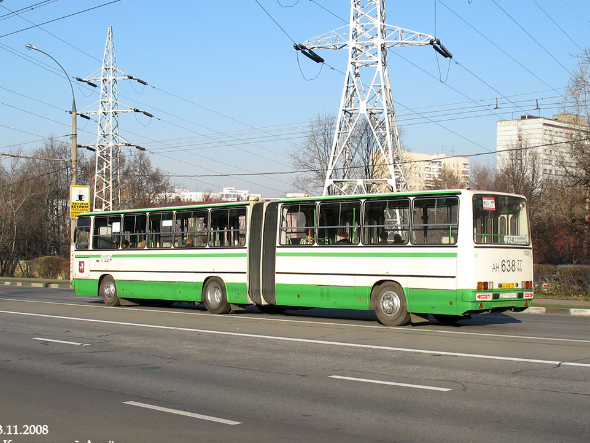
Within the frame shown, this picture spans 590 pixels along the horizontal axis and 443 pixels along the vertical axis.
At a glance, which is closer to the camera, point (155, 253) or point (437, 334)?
point (437, 334)

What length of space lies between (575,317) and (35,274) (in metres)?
38.7

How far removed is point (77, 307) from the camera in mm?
21034

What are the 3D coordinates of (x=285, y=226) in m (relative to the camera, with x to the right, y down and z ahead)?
(-0.26, 0.13, 17.36)

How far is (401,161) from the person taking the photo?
3022cm

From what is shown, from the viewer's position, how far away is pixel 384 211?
50.6ft

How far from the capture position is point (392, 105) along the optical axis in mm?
29634

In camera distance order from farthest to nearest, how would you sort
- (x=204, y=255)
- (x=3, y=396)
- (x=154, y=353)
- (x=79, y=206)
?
(x=79, y=206), (x=204, y=255), (x=154, y=353), (x=3, y=396)

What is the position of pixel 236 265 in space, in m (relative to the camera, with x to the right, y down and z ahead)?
(-1.60, 1.21, 18.27)

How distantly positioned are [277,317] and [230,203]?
3.66m

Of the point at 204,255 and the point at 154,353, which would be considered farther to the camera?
the point at 204,255

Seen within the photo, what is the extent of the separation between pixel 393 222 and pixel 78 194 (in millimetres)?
21135

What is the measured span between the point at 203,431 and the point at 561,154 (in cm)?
2998

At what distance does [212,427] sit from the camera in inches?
259

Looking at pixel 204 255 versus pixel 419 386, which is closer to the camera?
pixel 419 386

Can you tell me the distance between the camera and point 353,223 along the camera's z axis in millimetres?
15886

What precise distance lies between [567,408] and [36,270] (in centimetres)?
4415

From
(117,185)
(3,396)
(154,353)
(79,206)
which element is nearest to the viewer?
(3,396)

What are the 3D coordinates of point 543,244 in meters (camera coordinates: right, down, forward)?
(17.92, 1.64, 48.10)

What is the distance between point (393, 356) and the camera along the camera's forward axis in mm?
10757

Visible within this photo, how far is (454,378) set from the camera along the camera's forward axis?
29.1ft

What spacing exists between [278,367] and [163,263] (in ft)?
35.8

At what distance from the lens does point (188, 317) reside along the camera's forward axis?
17443mm
